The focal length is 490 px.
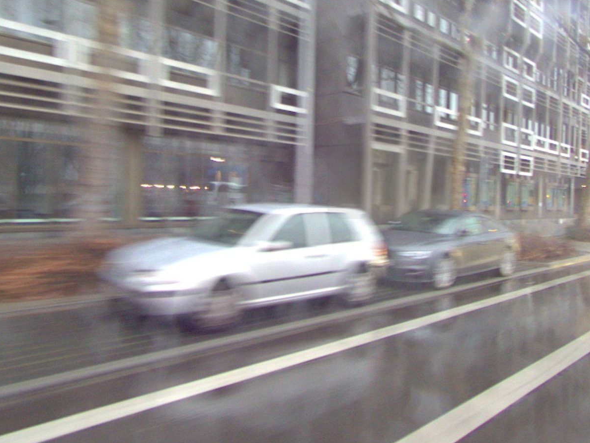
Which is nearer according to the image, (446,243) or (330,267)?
(330,267)

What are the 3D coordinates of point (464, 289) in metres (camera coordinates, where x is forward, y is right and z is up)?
(9.30, 3.07, -1.19)

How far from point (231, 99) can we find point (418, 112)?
9.38m

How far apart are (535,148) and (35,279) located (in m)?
30.9

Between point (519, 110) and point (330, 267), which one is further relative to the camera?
point (519, 110)

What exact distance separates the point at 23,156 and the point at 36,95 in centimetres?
1468

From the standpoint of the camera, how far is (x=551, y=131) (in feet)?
119

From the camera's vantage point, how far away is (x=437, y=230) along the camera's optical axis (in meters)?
9.80

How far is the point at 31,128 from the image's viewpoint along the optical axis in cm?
1346

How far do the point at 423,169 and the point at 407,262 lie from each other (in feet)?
51.2

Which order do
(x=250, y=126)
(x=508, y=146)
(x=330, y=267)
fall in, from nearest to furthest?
1. (x=330, y=267)
2. (x=250, y=126)
3. (x=508, y=146)

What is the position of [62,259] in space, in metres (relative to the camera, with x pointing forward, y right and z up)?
(6.81, -3.35, -0.52)

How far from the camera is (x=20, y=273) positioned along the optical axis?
21.4 feet

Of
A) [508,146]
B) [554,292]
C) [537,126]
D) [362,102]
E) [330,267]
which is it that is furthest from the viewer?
[537,126]

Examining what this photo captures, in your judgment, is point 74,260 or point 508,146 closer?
point 74,260

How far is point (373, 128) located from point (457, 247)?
954 centimetres

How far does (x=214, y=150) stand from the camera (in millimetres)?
19488

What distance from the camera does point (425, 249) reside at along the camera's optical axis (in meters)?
8.94

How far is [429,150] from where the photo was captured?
69.9ft

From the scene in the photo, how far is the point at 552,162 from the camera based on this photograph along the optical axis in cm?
3638

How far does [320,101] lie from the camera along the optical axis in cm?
1937

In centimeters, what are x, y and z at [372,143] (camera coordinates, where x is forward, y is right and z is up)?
(1819, 281, 275)

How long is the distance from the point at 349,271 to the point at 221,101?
11.3 m
